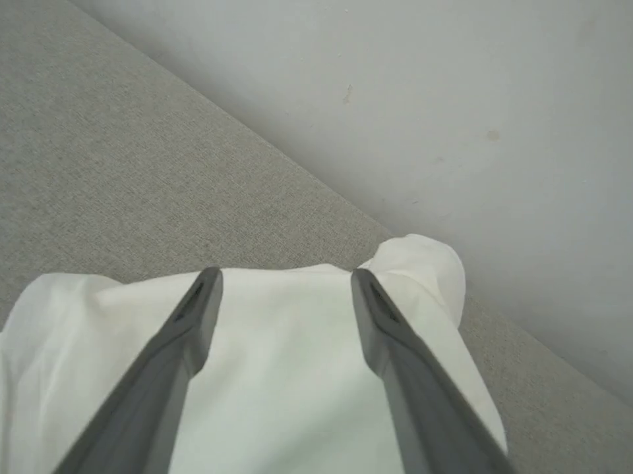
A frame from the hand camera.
| farther from viewpoint pixel (568,350) vs the pale wall near (461,99) | pixel (568,350) |
| farther object (pixel (484,37) | pixel (624,257)) | pixel (624,257) |
| viewer distance to pixel (442,52) (meters) | 0.223 |
| estimated 3D distance, the pale wall near (461,99) to pixel (414,49) (meters) | 0.049 |
